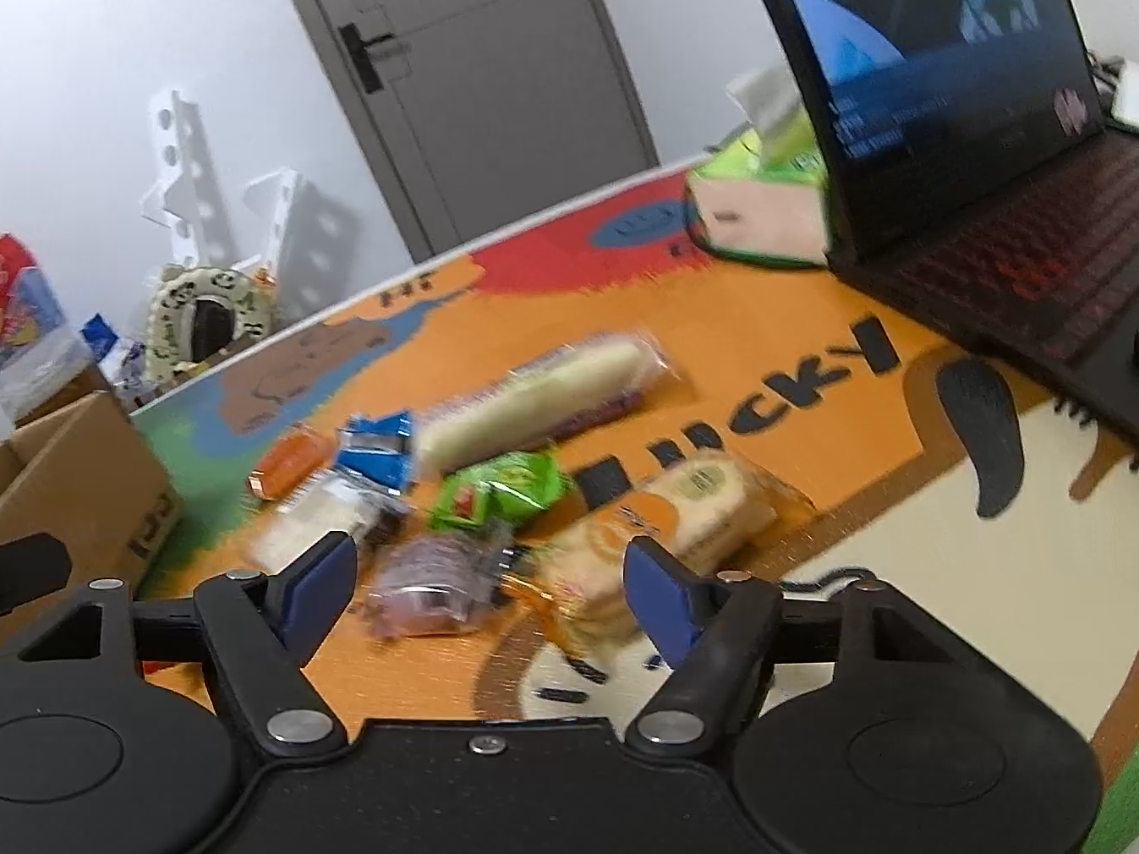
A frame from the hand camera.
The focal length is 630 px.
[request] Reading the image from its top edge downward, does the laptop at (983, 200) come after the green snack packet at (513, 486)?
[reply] no
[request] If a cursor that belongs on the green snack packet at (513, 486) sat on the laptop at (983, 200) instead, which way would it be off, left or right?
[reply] right
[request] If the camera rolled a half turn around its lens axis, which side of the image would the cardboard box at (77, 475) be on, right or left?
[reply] right
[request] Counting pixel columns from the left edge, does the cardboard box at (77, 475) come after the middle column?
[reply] no
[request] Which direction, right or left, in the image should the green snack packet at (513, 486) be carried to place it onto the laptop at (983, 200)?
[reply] right
